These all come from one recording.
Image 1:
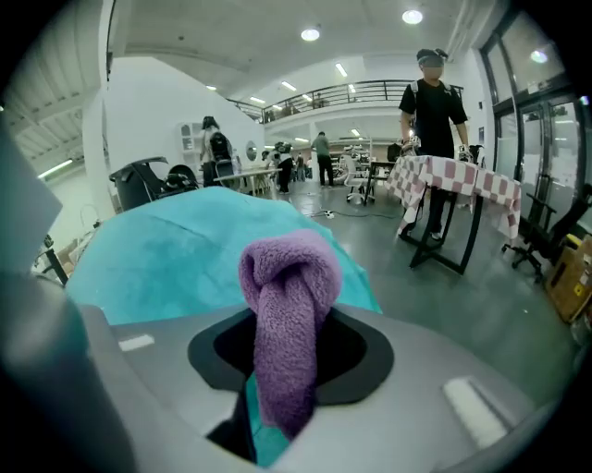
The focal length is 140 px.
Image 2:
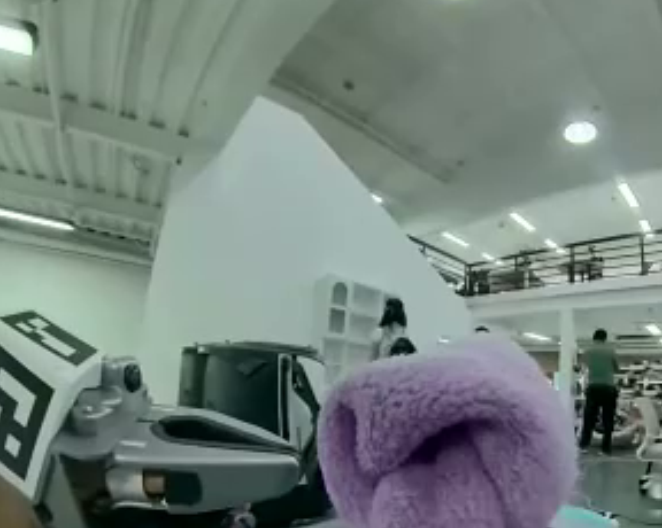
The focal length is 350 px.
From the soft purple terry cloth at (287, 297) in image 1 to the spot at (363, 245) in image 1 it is 130 cm.
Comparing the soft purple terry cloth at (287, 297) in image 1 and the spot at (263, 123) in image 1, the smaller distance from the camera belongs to the soft purple terry cloth at (287, 297) in image 1.
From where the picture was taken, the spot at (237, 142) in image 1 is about 311 cm away.
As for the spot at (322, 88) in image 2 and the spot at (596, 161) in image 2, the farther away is the spot at (322, 88) in image 2.
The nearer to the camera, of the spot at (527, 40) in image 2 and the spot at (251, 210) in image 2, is the spot at (251, 210) in image 2.
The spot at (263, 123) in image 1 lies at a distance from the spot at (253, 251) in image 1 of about 754 cm.
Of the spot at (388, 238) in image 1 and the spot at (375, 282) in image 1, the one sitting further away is the spot at (388, 238) in image 1.
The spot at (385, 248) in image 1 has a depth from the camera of 113 cm.
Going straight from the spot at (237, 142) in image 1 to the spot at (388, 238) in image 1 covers 385 cm.
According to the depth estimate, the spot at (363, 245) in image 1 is 120 cm from the camera.
